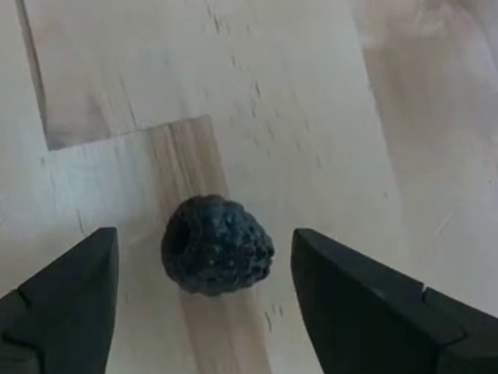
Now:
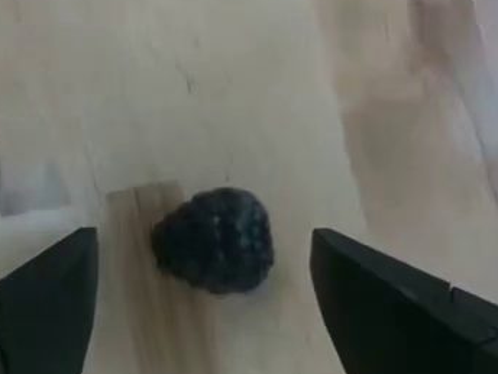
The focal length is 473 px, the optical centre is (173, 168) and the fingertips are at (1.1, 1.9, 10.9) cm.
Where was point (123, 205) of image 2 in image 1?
[159, 140]
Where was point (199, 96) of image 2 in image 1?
[226, 34]
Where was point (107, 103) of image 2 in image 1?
[142, 44]
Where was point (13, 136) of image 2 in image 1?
[58, 76]
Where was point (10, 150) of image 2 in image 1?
[55, 88]
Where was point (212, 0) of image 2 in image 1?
out of view
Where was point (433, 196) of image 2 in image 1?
[454, 128]
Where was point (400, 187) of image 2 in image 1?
[421, 120]
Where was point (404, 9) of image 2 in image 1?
out of view
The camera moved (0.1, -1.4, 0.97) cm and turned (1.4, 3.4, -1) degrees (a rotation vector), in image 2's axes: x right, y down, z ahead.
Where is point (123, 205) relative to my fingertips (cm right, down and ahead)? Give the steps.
In image 1: (159, 140)
Lens distortion: small
Corrected for the turn = (159, 140) rotated by (-1.4, -3.4, 1) degrees = (131, 151)
Parallax in y = 151 - 205 = -54 px
Pixels from centre = 151 - 168 = -17 px
Depth = (focal length · move down - pixels from centre · move ahead) / parallax = (473 · (-1.4) - (-17) · 0.97) / (-54) = (-662.2 - (-16.49)) / (-54) = -645.71 / (-54) = 12.0 cm
Right of the camera = (x - centre x) · depth / focal length = (123 - 173) · 12.0 / 473 = -1.3 cm
Down from the camera = (y - centre y) · depth / focal length = (205 - 168) · 12.0 / 473 = 0.9 cm
Offset = (right, down, depth) - fingertips = (-1.3, 0.9, 12.0) - (1.1, 1.9, 10.9) = (-2.4, -1.0, 1.1) cm
Between the fingers? maybe
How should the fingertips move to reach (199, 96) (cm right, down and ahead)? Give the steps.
In image 1: (226, 34)
Lens distortion: small
Corrected for the turn = (226, 34) rotated by (-1.4, -3.4, 1) degrees = (200, 48)
Parallax in y = 48 - 96 = -48 px
Pixels from centre = 48 - 168 = -120 px
Depth = (focal length · move down - pixels from centre · move ahead) / parallax = (473 · (-1.4) - (-120) · 0.97) / (-48) = (-662.2 - (-116.4)) / (-48) = -545.8 / (-48) = 11.4 cm
Right of the camera = (x - centre x) · depth / focal length = (199 - 173) · 11.4 / 473 = 0.6 cm
Down from the camera = (y - centre y) · depth / focal length = (96 - 168) · 11.4 / 473 = -1.7 cm
Offset = (right, down, depth) - fingertips = (0.6, -1.7, 11.4) - (1.1, 1.9, 10.9) = (-0.5, -3.6, 0.5) cm
Between the fingers? no
